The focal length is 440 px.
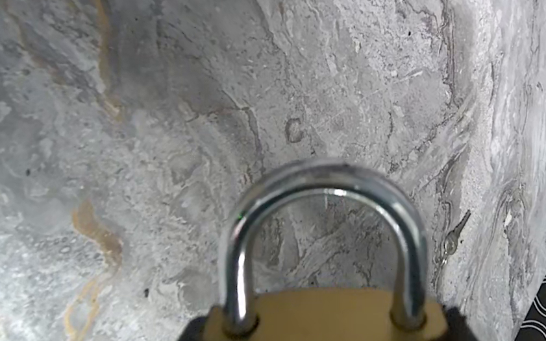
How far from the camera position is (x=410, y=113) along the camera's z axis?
273mm

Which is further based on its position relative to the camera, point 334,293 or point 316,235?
point 316,235

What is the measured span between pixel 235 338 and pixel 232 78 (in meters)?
0.113

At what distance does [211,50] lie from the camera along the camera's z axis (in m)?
0.168

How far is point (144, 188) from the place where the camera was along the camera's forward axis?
0.175m

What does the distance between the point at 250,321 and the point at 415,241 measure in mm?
34

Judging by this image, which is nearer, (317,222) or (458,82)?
(317,222)

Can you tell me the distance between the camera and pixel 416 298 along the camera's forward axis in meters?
0.084

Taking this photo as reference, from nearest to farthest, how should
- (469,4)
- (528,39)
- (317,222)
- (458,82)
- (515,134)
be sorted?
(317,222), (469,4), (458,82), (528,39), (515,134)

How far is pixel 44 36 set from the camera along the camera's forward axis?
0.134m

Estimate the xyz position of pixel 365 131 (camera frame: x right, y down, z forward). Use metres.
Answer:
(0.055, -0.022, 0.250)

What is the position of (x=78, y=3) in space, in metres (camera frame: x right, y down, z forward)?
(-0.058, -0.048, 0.135)

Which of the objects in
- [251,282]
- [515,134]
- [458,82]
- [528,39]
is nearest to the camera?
[251,282]

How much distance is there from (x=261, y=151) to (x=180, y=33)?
0.066 m

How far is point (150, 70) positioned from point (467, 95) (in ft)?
0.822

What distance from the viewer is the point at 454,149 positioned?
0.332 meters

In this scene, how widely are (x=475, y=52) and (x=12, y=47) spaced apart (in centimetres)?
28.5

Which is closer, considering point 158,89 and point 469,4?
point 158,89

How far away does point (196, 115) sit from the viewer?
17.5 cm

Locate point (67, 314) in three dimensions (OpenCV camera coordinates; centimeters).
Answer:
(-7.1, 4.6, 17.6)

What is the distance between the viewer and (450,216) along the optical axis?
37.0cm

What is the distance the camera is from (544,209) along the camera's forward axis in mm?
567

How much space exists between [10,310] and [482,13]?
11.93 inches
